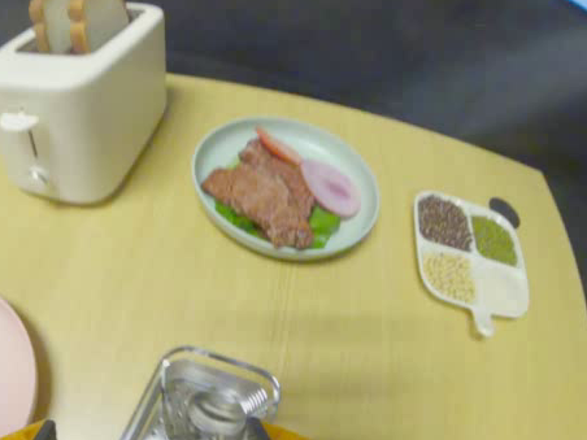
- What depth does the camera see the spot at pixel (74, 236) at (meters)?
= 0.389
- Give the pixel coordinates of a cream toaster. Write 'missing' for anything that's not in the picture.
= (75, 112)
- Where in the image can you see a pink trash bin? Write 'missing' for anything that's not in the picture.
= missing
